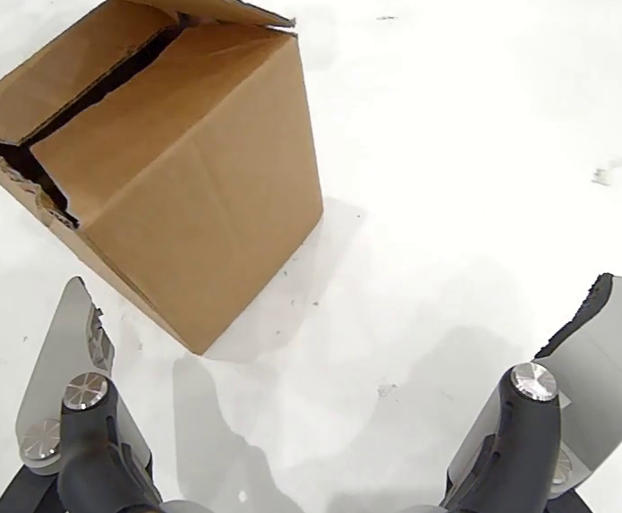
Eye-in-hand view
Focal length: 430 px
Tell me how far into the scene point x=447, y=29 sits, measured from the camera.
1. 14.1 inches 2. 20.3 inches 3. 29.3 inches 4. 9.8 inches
4.
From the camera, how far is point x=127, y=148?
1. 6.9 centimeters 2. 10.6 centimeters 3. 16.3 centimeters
2.
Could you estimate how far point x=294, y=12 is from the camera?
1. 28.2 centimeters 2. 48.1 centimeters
1.
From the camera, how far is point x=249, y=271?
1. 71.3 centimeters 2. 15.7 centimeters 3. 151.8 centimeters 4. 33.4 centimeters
2.
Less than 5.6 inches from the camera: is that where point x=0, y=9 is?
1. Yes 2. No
2.
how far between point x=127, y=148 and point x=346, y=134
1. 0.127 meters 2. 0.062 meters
1.
